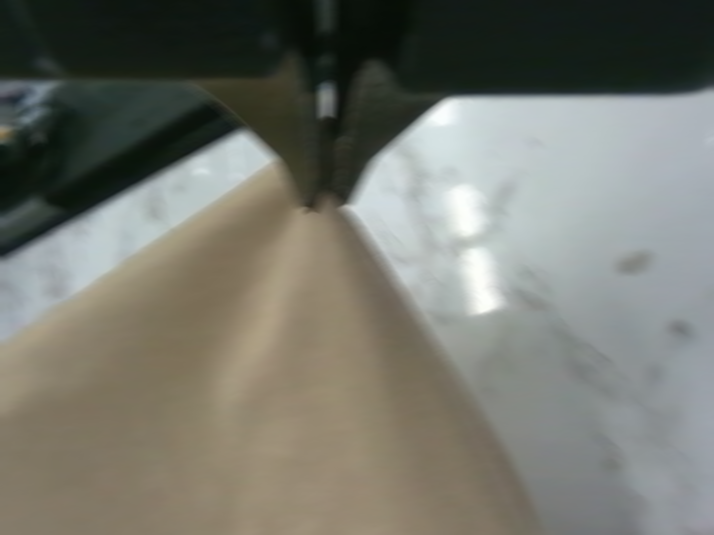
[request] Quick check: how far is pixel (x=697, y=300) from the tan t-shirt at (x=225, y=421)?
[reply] ~153 millimetres
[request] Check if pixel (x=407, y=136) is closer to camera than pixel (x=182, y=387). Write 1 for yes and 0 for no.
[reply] 0
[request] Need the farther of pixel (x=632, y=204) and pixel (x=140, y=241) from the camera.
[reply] pixel (x=140, y=241)
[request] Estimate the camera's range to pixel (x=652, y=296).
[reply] ~186 millimetres
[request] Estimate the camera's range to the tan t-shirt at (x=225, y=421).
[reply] ~183 millimetres
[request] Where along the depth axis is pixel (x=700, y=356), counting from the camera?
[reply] ~174 millimetres
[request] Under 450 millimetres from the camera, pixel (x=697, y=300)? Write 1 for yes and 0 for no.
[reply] 1
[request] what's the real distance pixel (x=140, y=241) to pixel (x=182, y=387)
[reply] ~183 millimetres
